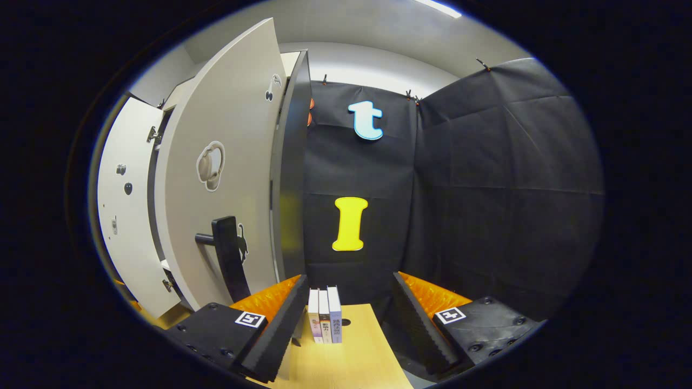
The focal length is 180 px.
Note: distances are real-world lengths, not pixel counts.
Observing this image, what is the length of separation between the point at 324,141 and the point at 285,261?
682mm

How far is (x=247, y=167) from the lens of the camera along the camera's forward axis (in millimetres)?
217

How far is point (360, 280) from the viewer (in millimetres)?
890

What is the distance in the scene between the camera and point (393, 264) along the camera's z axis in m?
0.929

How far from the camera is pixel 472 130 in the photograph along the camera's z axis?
525 mm

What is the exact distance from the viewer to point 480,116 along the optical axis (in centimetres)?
46.6

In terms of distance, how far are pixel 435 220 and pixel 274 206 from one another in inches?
27.86

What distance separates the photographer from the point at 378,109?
87.4cm

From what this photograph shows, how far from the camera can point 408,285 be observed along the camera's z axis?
10.7cm

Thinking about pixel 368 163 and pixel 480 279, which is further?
pixel 368 163

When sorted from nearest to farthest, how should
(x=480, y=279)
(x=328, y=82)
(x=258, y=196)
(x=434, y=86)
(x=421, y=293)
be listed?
(x=421, y=293)
(x=258, y=196)
(x=480, y=279)
(x=328, y=82)
(x=434, y=86)

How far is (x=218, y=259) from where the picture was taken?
94 mm

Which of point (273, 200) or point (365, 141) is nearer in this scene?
point (273, 200)

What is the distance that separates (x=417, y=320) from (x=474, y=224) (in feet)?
2.082

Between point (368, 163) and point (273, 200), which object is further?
point (368, 163)

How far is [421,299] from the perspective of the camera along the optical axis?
84mm

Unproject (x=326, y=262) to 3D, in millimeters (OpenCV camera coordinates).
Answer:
(-109, 380, 849)

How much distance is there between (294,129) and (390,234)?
0.764 m

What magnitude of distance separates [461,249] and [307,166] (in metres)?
0.817

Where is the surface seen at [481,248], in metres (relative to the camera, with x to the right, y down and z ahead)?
(0.495, 0.204, 0.463)

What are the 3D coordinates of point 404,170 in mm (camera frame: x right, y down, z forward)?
(319, -183, 915)

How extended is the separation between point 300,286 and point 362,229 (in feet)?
2.534

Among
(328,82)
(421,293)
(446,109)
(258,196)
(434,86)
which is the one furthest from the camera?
(434,86)
